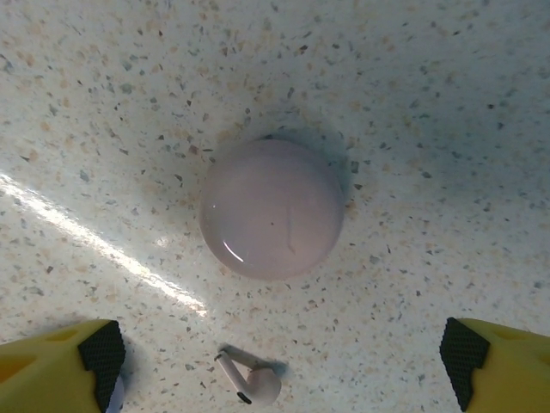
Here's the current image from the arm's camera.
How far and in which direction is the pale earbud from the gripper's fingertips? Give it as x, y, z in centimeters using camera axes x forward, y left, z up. [5.6, 1.2, -4.0]
